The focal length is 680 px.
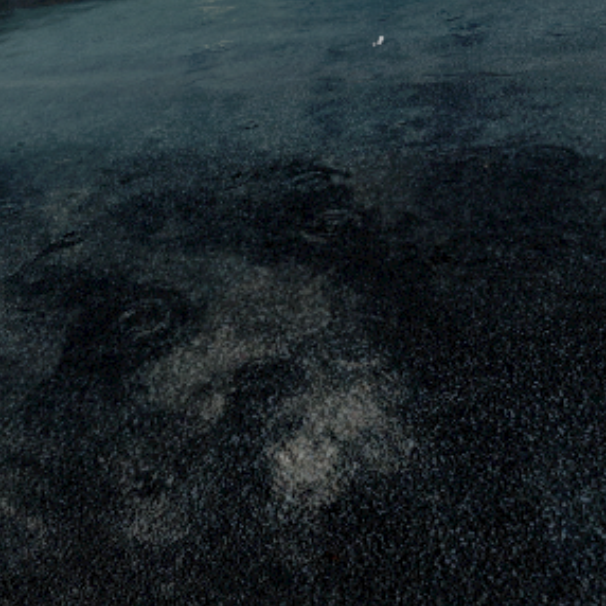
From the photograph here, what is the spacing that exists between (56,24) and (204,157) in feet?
14.6

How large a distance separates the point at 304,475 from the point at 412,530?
0.32m

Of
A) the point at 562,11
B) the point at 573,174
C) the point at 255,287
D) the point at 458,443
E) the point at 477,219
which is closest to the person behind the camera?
the point at 458,443

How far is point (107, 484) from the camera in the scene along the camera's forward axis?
181 cm

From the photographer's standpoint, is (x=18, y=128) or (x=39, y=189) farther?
(x=18, y=128)

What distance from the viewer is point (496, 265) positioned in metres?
2.53

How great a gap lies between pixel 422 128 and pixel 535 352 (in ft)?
6.00

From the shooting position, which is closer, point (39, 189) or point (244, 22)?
point (39, 189)

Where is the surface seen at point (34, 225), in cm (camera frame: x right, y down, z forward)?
(-132, -36, 330)

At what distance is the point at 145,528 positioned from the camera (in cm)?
166

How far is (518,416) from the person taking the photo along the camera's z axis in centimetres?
189

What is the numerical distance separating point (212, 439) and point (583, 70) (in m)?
3.08

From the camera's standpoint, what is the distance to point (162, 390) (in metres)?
2.13

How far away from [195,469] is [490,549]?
789 millimetres

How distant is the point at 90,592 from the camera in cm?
151

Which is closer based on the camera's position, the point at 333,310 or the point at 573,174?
the point at 333,310

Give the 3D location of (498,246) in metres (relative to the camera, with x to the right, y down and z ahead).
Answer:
(0.69, -0.17, 2.64)

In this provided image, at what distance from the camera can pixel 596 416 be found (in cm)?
187

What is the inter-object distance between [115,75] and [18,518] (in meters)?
4.26

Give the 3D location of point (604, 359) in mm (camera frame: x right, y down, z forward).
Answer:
(847, 181, 2059)

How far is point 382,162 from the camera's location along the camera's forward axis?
3.38 meters

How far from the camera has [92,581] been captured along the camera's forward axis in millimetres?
1531

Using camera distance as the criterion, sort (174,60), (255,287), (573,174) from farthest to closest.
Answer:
(174,60)
(573,174)
(255,287)
